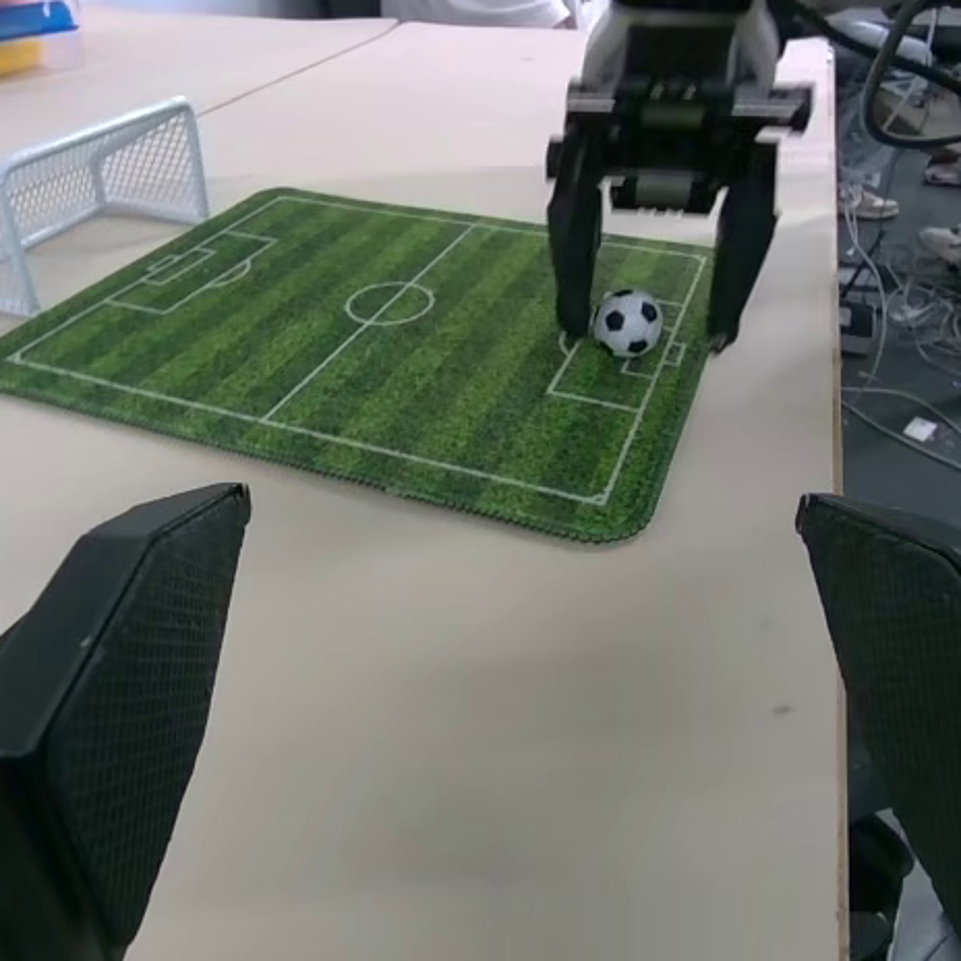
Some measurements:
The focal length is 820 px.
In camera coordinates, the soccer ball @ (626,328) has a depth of 26.5 cm.
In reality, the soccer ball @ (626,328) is 2.2 cm wide.
